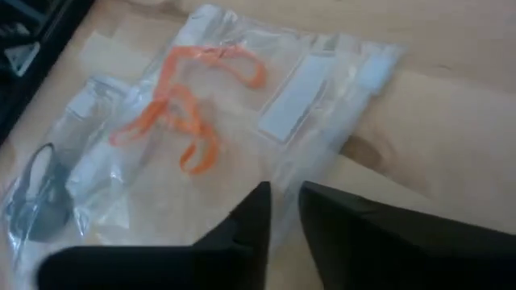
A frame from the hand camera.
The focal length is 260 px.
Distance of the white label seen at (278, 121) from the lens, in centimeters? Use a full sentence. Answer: Looking through the camera, the white label seen at (278, 121) is about 13.2 centimeters away.
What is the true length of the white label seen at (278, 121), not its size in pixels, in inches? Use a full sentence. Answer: The estimated length of the white label seen at (278, 121) is 1.9 inches.
